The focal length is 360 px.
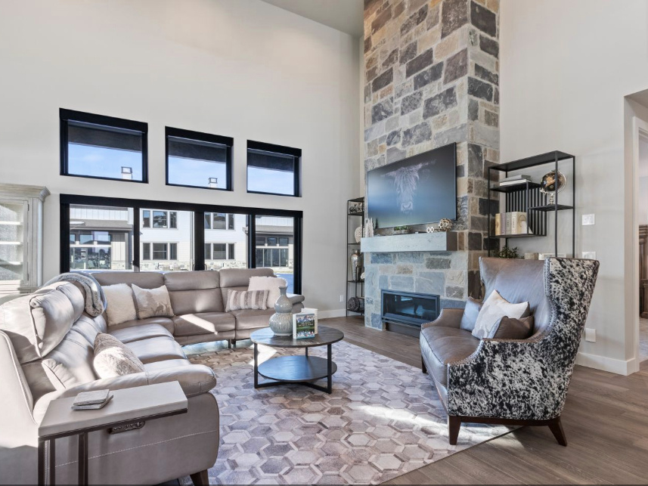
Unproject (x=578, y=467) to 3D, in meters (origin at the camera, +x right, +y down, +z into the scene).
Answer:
(1.30, 1.15, 1.87)

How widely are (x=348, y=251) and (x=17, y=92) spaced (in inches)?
193

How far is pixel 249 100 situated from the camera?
218 inches

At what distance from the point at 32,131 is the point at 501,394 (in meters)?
5.23

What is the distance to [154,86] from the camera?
483 cm

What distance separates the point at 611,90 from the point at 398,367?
3.28m

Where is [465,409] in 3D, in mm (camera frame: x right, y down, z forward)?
(804, 947, 2075)

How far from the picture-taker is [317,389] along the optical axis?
2925 mm

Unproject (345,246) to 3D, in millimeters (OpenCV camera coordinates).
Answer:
(382, 67, 6397)

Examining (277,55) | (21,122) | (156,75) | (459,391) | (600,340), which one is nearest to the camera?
(459,391)

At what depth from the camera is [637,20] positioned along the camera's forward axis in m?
3.22

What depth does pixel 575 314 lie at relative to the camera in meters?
2.01

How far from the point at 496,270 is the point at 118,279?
3.90 metres

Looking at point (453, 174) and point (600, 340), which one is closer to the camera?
point (600, 340)

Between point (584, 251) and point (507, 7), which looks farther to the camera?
point (507, 7)

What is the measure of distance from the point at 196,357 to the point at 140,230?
2011 mm

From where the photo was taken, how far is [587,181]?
3568mm

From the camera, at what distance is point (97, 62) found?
446 centimetres

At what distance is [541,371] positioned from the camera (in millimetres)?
2028

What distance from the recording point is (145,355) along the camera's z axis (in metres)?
2.49

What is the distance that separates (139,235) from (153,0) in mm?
3138

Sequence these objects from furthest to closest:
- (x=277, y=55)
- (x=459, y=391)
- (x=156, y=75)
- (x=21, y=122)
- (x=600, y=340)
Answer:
1. (x=277, y=55)
2. (x=156, y=75)
3. (x=21, y=122)
4. (x=600, y=340)
5. (x=459, y=391)
